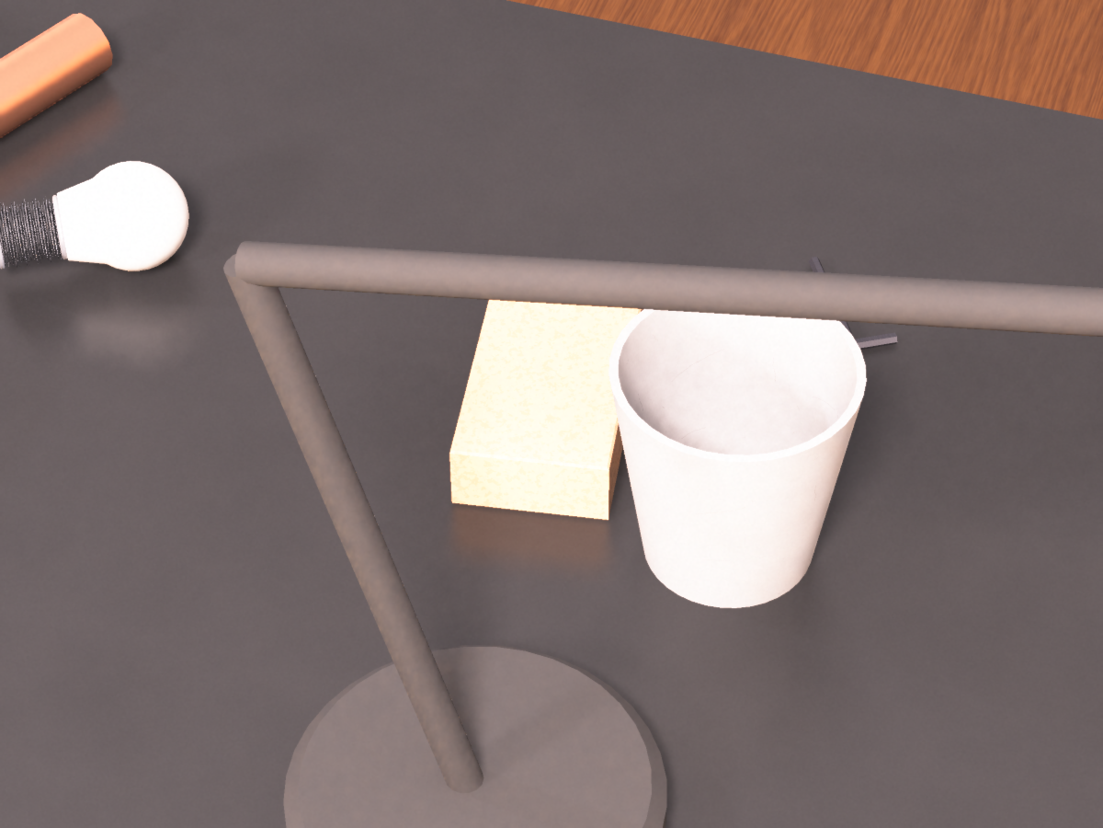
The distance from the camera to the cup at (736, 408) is 100 cm.
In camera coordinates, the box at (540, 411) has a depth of 101 cm.
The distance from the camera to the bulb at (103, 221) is 108 cm.
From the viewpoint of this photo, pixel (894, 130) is 117 cm away.
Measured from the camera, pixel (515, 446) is 100 cm away.
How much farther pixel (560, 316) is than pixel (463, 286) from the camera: 30 cm.
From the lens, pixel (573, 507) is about 101 cm away.
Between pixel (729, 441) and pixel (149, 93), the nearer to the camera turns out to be pixel (729, 441).
